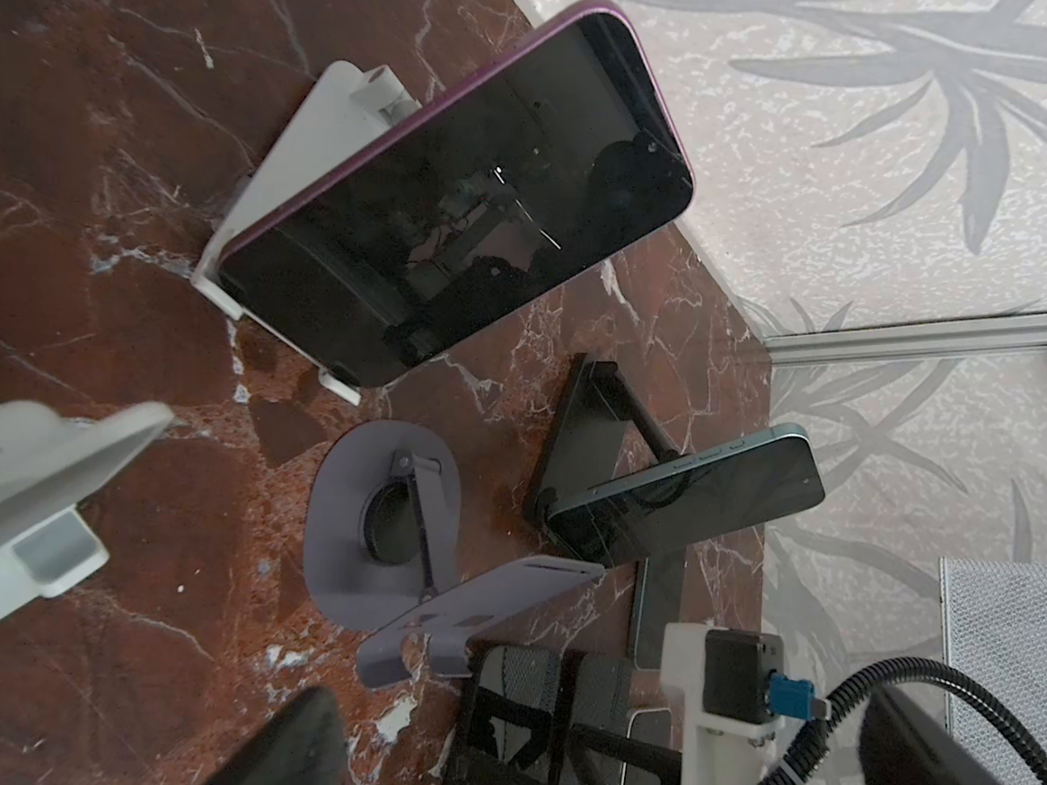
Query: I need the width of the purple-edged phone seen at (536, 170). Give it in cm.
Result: The real-world width of the purple-edged phone seen at (536, 170) is close to 6.9 cm.
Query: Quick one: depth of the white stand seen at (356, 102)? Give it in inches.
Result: The camera sees the white stand seen at (356, 102) at a depth of 9.9 in.
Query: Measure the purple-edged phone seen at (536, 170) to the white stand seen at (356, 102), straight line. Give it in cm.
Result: The actual distance between the purple-edged phone seen at (536, 170) and the white stand seen at (356, 102) is close to 11.6 cm.
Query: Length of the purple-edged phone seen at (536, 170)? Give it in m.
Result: Physically, the purple-edged phone seen at (536, 170) is about 0.144 m in length.
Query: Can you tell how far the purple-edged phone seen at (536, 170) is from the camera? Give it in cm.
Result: The depth of the purple-edged phone seen at (536, 170) is 18.4 cm.
